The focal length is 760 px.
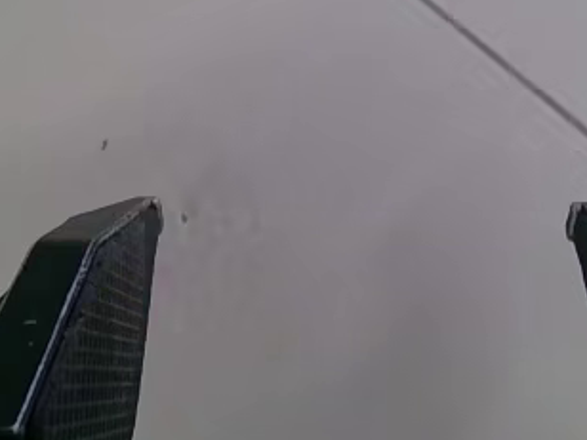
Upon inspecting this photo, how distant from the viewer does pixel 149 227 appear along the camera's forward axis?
9.8 cm

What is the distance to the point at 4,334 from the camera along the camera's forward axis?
6.5cm

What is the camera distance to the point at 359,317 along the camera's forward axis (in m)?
0.17

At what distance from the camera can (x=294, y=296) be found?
0.17 m

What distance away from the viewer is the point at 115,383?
79 millimetres

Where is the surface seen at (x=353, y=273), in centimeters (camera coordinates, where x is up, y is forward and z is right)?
(-1.2, 17.8, 1.4)

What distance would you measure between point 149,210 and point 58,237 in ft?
0.07

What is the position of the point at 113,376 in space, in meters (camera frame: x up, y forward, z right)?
(-0.016, 0.079, -0.019)

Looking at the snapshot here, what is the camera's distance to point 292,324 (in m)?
0.16

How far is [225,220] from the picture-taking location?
7.31 inches

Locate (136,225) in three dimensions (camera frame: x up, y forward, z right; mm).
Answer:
(-1, 91, -19)

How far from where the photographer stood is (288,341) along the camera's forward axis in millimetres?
159

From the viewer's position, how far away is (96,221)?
0.288 ft
